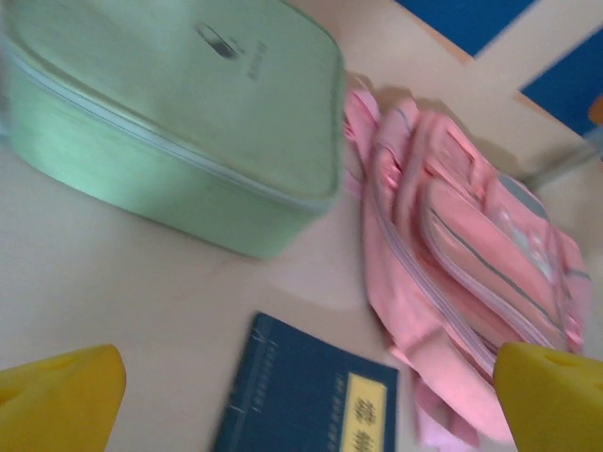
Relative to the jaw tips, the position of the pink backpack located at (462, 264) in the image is higher.
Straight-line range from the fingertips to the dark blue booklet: 18.8 centimeters.
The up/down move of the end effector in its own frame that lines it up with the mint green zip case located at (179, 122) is 3.2 centimeters up.
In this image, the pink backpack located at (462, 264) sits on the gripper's right.
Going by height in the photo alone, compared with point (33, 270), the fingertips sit lower.
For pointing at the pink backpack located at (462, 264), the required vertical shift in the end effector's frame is down.
